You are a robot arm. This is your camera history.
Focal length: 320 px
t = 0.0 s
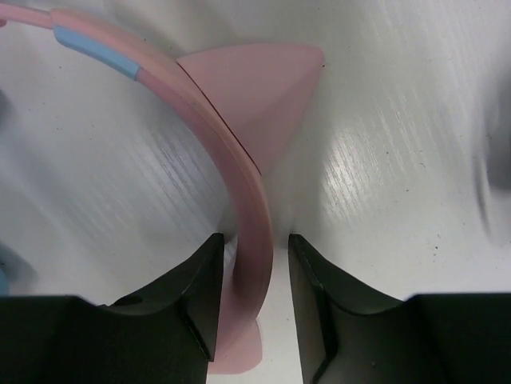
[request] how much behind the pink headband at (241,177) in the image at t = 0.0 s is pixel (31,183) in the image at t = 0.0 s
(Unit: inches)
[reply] 0.8 inches
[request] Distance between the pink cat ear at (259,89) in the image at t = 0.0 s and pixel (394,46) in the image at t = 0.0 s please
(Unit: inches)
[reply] 2.0 inches
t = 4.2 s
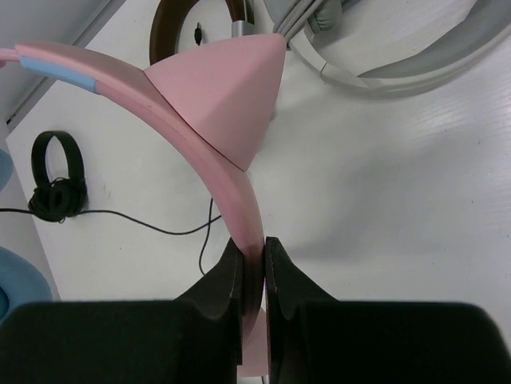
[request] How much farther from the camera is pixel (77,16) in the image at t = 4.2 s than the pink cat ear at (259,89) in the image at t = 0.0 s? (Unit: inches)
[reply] 15.0 inches
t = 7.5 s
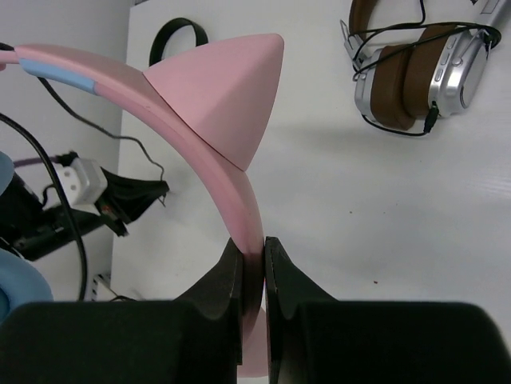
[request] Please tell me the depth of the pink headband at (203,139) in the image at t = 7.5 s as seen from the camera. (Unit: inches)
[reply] 4.0 inches
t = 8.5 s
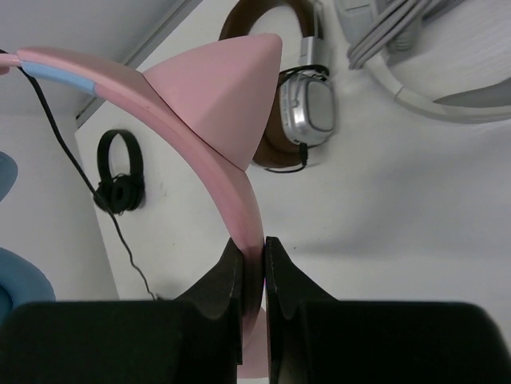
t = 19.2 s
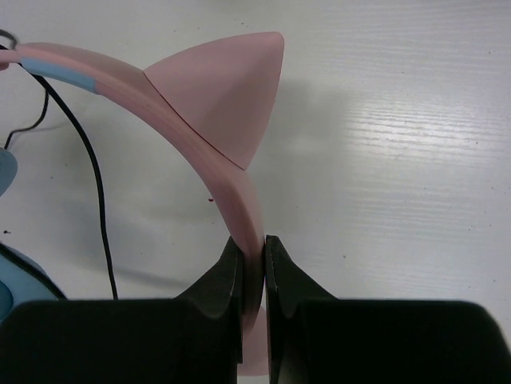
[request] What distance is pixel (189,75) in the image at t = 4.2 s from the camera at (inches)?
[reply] 4.1 inches
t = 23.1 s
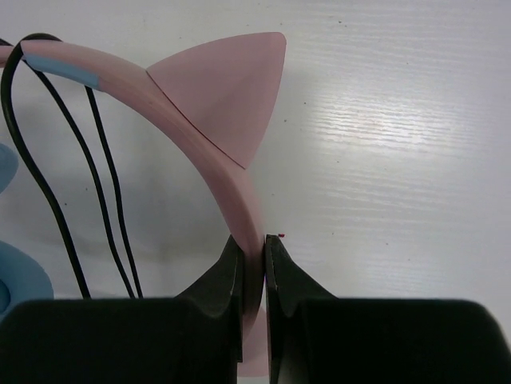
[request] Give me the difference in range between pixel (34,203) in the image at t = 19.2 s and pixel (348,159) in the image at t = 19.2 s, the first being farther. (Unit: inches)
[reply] 2.8 inches
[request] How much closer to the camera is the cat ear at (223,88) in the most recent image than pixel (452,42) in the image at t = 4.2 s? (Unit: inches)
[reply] 3.7 inches
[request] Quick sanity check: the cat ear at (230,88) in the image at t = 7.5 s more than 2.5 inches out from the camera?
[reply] yes
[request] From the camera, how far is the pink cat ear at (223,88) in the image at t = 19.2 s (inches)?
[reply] 4.1 inches
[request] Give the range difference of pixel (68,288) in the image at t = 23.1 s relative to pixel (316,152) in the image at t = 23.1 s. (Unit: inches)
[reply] 1.8 inches
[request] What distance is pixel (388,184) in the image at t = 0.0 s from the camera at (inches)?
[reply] 5.3 inches
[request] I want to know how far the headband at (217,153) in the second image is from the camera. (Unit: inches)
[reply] 4.2 inches
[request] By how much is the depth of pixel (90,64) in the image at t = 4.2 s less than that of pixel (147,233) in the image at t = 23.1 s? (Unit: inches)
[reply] 5.6 inches
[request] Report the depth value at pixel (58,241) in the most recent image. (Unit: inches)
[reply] 9.7 inches
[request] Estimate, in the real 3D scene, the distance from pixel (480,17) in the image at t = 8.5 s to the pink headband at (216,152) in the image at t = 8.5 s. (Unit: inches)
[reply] 9.9 inches
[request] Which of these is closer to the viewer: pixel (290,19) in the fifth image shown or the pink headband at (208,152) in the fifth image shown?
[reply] the pink headband at (208,152) in the fifth image shown
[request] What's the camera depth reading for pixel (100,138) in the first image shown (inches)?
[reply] 5.1 inches
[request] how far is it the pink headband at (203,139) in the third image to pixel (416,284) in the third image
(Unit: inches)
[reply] 12.3 inches
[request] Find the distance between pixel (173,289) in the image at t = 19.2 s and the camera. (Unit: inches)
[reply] 11.9 inches
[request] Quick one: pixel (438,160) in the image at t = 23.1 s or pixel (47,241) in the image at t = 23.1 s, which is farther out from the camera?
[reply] pixel (47,241) in the image at t = 23.1 s
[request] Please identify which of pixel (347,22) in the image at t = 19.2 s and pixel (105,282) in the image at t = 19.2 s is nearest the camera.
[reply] pixel (347,22) in the image at t = 19.2 s
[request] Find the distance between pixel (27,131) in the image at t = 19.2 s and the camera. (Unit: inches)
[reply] 11.7 inches
